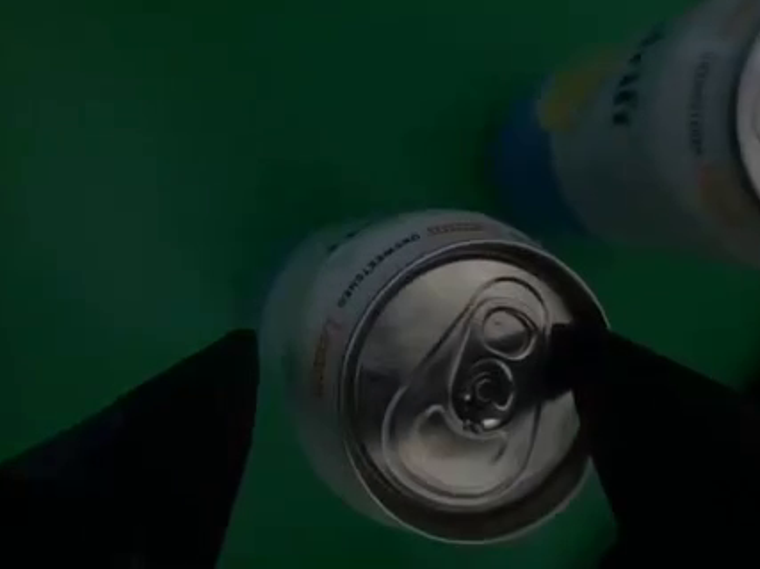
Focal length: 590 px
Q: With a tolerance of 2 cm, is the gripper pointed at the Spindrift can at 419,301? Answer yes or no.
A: Yes.
